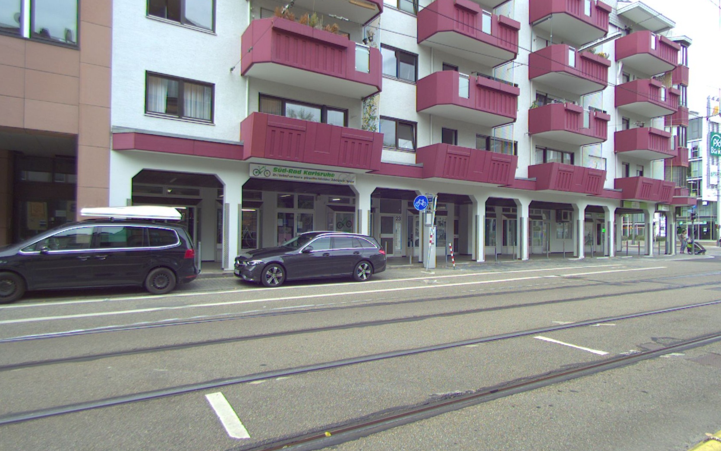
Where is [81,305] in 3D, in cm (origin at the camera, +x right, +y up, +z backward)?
(-536, -147, -831)

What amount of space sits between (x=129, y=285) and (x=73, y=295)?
52.0 inches

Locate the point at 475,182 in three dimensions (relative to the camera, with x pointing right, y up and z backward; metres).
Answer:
(5.38, 1.92, -19.65)

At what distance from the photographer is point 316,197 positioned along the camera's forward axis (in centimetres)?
1981

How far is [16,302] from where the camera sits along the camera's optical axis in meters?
8.61

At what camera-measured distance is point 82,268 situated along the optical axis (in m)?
9.60

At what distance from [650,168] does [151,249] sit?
102ft

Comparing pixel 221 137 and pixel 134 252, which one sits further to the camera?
pixel 221 137

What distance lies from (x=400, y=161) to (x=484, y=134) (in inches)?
229

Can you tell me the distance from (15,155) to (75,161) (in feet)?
24.7

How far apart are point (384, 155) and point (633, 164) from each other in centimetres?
1990

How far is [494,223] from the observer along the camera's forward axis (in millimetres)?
26141

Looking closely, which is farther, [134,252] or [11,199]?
[11,199]

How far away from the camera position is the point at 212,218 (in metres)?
17.4

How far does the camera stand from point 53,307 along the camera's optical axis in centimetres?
807

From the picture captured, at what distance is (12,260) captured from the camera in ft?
29.5

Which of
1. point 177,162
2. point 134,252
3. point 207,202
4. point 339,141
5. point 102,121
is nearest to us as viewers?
point 134,252

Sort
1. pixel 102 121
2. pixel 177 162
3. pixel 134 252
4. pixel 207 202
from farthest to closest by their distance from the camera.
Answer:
pixel 207 202 > pixel 177 162 > pixel 102 121 > pixel 134 252

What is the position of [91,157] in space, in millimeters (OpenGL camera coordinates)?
(-7346, 1776, -11804)

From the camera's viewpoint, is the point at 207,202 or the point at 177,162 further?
the point at 207,202

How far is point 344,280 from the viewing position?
491 inches

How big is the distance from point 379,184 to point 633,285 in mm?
9345

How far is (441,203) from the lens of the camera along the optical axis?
24.2 meters
